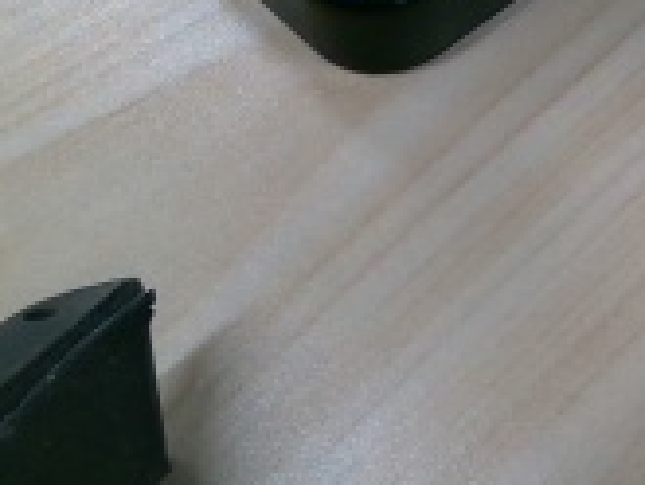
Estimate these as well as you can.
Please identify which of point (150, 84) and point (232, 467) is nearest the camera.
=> I'd say point (232, 467).
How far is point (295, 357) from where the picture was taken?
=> About 0.105 meters from the camera.
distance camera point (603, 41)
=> It's 0.119 meters away.
